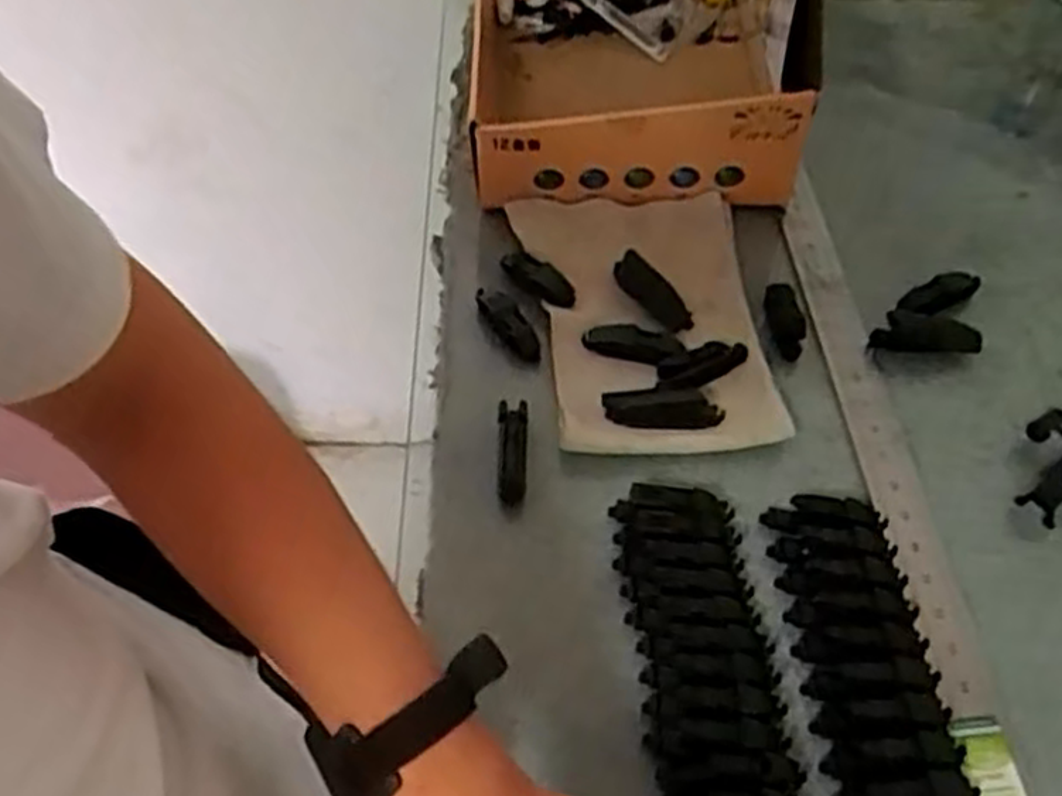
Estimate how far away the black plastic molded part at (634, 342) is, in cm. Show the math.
Endpoints: (582, 334), (687, 354)
Real size ≈ 8.2 cm
Apparent size = sqrt((687 - 582)^2 + (354 - 334)^2) = 107 px
Focal length ≈ 960 px
Depth = focal length * real size / apparent size = 960 * 8.2 / 107 = 73.6 cm
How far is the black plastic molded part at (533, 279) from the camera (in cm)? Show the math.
Endpoints: (500, 259), (575, 300)
Real size ≈ 6.9 cm
Apparent size = sqrt((575 - 500)^2 + (300 - 259)^2) = 85 px
Depth = focal length * real size / apparent size = 960 * 6.9 / 85 = 77.9 cm
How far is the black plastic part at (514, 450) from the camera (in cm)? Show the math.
Endpoints: (514, 407), (513, 514)
Real size ≈ 7.6 cm
Apparent size = sqrt((514 - 513)^2 + (514 - 407)^2) = 107 px
Depth = focal length * real size / apparent size = 960 * 7.6 / 107 = 68.2 cm
